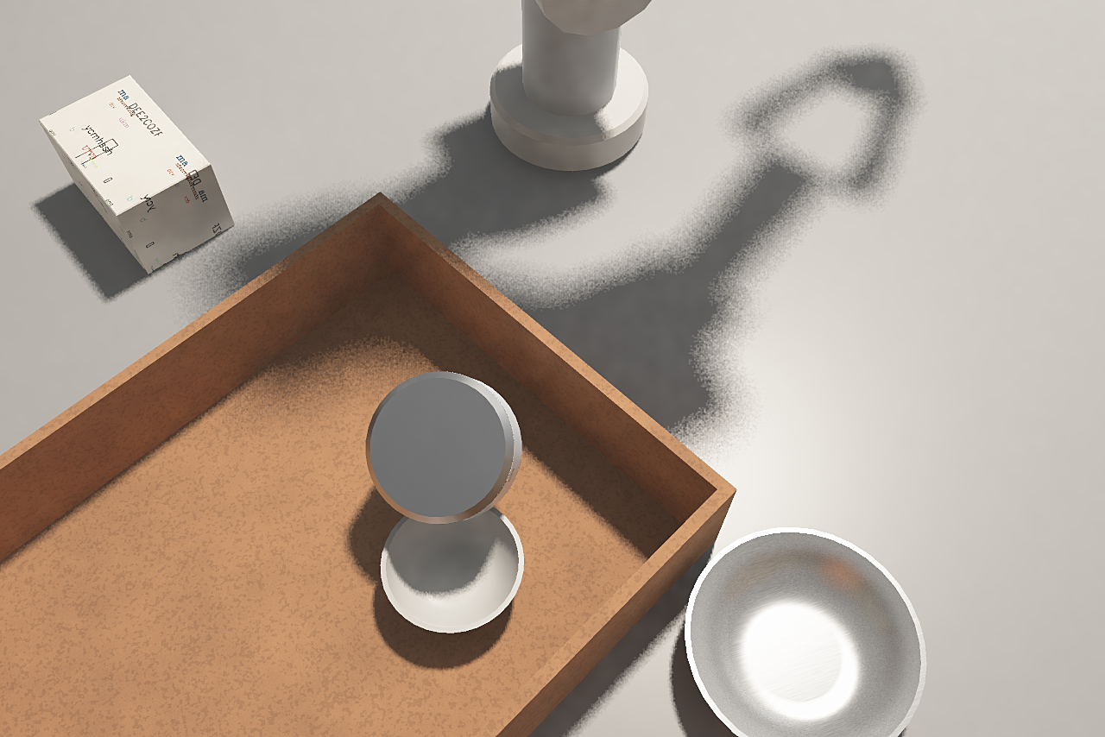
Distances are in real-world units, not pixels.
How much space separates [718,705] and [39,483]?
40.3cm

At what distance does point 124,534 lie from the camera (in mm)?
601

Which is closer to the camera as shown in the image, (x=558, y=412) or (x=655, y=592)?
(x=655, y=592)

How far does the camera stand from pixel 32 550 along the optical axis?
0.595 meters

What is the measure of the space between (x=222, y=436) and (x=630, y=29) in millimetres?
481

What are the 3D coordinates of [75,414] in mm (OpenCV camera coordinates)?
(-269, 26, 562)

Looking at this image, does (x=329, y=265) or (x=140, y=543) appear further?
(x=329, y=265)

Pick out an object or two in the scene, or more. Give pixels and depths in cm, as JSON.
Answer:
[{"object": "can", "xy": [443, 448], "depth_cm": 55.1}, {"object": "box", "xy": [139, 173], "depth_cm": 67.0}]

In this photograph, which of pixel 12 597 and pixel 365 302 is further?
pixel 365 302

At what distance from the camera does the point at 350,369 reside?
664mm

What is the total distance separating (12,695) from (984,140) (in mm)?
771

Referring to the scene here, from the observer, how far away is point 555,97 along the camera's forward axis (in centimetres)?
73.1

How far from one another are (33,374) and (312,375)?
0.186 meters

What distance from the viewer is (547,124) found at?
0.740 m

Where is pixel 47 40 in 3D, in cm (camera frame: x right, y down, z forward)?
(-42.1, -27.4, 83.0)

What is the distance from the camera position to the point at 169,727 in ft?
1.784

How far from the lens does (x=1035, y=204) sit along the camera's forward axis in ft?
2.470

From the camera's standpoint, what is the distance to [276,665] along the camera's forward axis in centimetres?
56.2
